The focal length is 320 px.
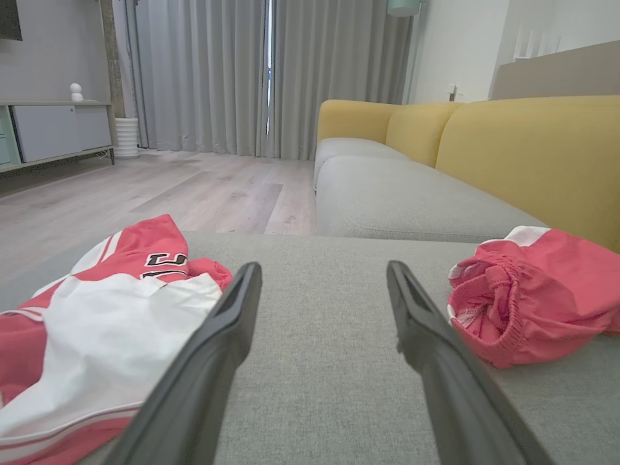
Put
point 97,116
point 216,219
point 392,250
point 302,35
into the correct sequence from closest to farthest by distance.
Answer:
point 392,250
point 216,219
point 97,116
point 302,35

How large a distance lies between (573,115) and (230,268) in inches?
38.62

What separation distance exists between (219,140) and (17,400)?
148.62 inches

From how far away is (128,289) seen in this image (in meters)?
0.22

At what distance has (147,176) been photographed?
2414 mm

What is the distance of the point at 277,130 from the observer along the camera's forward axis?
11.904 ft

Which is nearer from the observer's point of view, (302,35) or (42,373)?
(42,373)

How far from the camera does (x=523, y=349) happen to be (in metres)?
0.22

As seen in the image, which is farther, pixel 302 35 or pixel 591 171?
pixel 302 35

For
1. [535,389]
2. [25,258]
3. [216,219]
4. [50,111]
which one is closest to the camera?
[535,389]

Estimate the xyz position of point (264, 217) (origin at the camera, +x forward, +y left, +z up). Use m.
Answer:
(1.717, 0.243, 0.080)

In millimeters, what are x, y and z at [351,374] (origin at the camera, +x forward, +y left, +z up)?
(235, -32, -108)

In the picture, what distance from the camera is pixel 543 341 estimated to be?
0.759 feet

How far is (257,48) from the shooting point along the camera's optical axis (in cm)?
336.3

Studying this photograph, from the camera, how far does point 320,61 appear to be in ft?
11.15

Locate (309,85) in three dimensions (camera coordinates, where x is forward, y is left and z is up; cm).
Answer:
(347.9, 0.8, 158.9)

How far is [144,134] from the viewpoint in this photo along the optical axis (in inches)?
142.34

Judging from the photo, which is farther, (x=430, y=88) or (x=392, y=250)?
(x=430, y=88)

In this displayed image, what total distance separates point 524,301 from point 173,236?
356 mm

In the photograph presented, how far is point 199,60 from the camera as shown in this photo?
3.40 m

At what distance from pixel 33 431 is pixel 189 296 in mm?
104

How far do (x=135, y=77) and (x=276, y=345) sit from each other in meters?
4.04

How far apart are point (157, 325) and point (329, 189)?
0.92m
